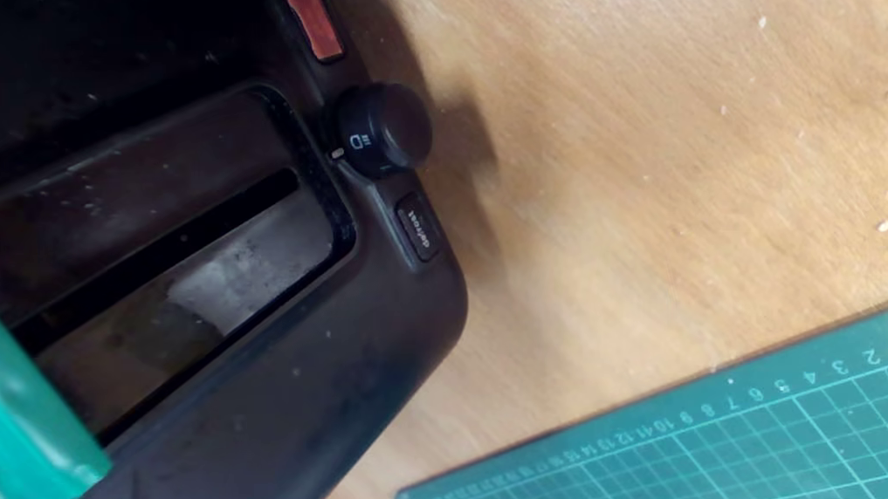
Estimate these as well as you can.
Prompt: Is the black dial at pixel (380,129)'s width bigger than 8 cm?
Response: no

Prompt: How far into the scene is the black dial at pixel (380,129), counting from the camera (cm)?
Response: About 26.6 cm.

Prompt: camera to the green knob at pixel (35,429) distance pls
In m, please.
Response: Looks like 0.149 m.

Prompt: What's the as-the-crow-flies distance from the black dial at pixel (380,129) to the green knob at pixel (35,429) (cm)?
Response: About 16.1 cm apart.

